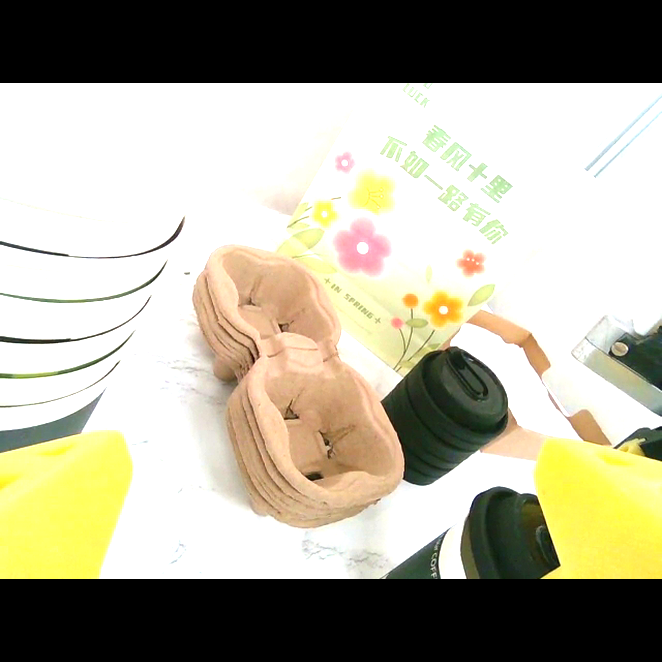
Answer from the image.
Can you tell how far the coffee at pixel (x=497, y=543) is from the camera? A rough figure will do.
Approximately 18 centimetres.

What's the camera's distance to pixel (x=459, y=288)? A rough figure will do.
Approximately 40 centimetres.

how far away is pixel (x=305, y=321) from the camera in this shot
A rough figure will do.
Approximately 34 centimetres.

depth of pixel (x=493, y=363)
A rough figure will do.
Approximately 56 centimetres.

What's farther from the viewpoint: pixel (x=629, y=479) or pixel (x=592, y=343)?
Pixel (x=592, y=343).

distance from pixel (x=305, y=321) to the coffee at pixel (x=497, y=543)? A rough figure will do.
Approximately 21 centimetres.

